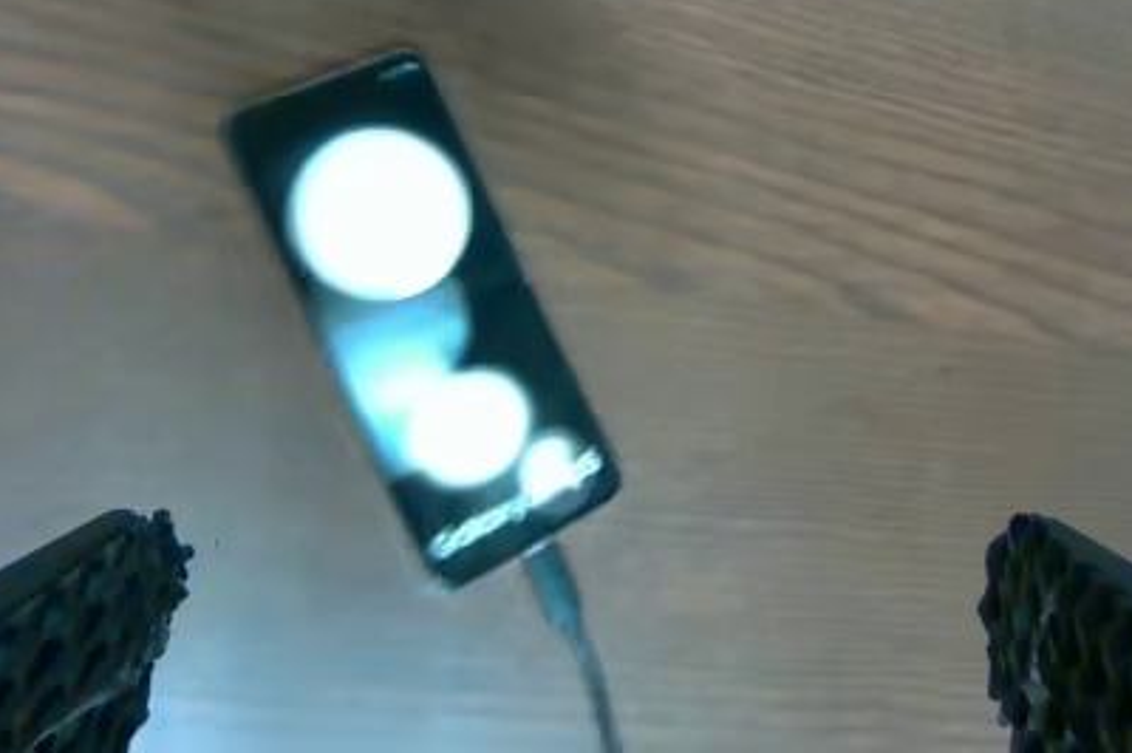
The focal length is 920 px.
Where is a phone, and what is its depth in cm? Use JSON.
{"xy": [414, 315], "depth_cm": 29.1}
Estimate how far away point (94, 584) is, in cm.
8.7
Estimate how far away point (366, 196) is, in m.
0.29
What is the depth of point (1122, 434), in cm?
37.8
